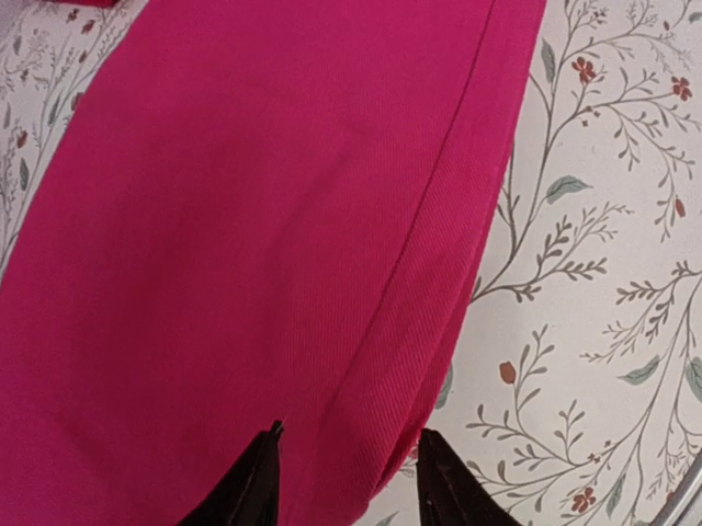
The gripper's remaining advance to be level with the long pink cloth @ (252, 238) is 9cm.
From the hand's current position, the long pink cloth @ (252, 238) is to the left.
